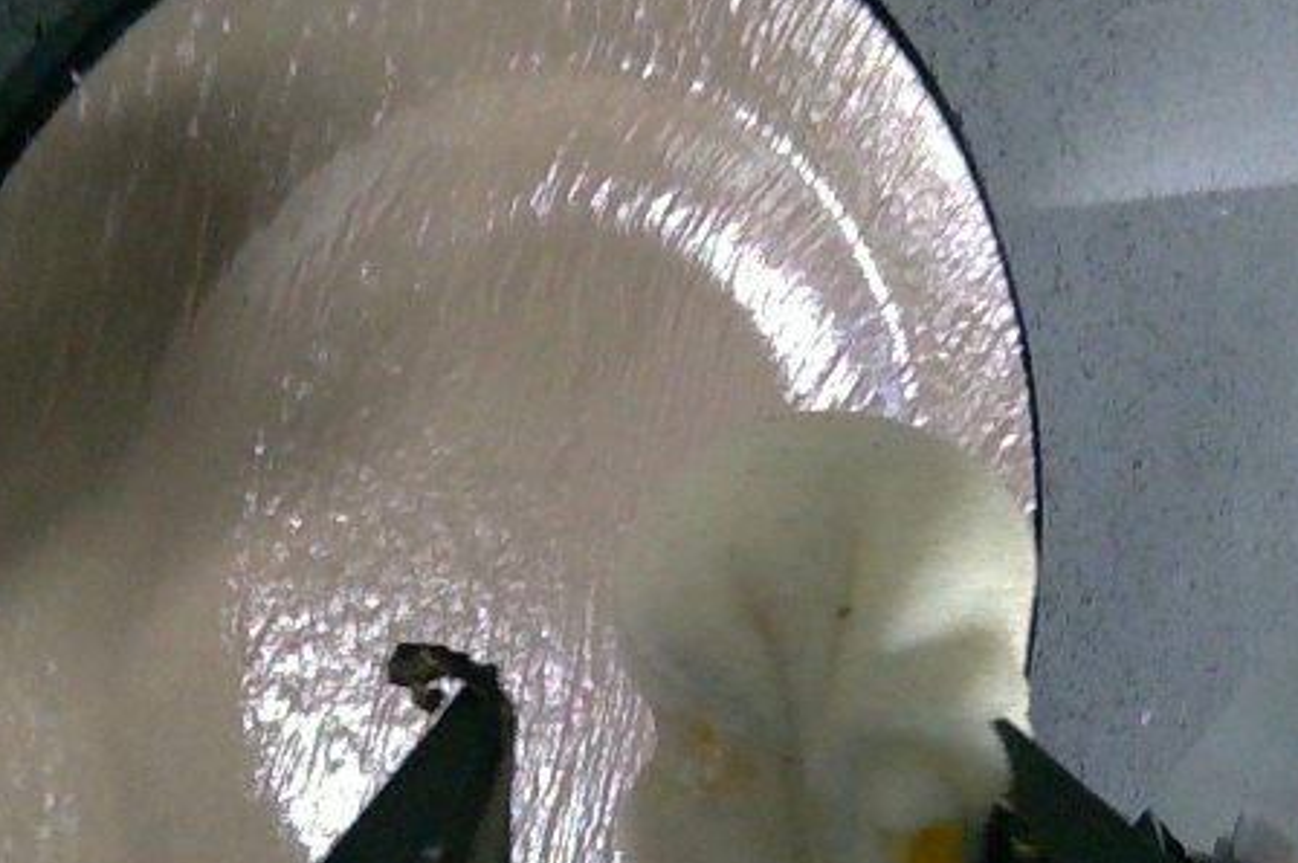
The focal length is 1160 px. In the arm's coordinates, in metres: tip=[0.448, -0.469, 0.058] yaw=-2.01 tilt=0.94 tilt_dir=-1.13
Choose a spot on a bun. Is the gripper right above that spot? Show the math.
Bun: pixel (821, 768)
Going straight down, the gripper lands at: (690, 706)
Gap right in the picture ≈ -0.003 m
Gap up in the picture ≈ -0.004 m
Picture right, in the arm's axes = (cos(yaw), sin(yaw)) = (cos(-2.01), sin(-2.01)) = (-0.425, -0.905)
Picture up, in the arm's axes = (-sin(yaw), cos(yaw)) = (0.905, -0.425)
Move = gap right × picture right + gap up × picture up = -0.003 × (-0.425, -0.905) + (-0.004) × (0.905, -0.425) = (-0.002, 0.004) m
Goal = tip + move = (0.448, -0.469) + (-0.002, 0.004) = (0.446, -0.465) m
Distance to move = √((-0.002)² + 0.004²) = 0.004 m
Lined up (within 0.02 m)? 0.004 < 0.02, so yes
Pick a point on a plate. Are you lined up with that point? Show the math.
Plate: pixel (244, 476)
Going straight down, the gripper lands at: (690, 706)
Gap right in the picture ≈ -0.011 m
Gap up in the picture ≈ 0.025 m
Picture right, in the arm's axes = (cos(yaw), sin(yaw)) = (cos(-2.01), sin(-2.01)) = (-0.425, -0.905)
Picture up, in the arm's axes = (-sin(yaw), cos(yaw)) = (0.905, -0.425)
Move = gap right × picture right + gap up × picture up = -0.011 × (-0.425, -0.905) + 0.025 × (0.905, -0.425) = (0.027, -0.001) m
Goal = tip + move = (0.448, -0.469) + (0.027, -0.001) = (0.475, -0.470) m
Distance to move = √(0.027² + (-0.001)²) = 0.027 m
Lined up (within 0.02 m)? 0.027 ≥ 0.02, so no
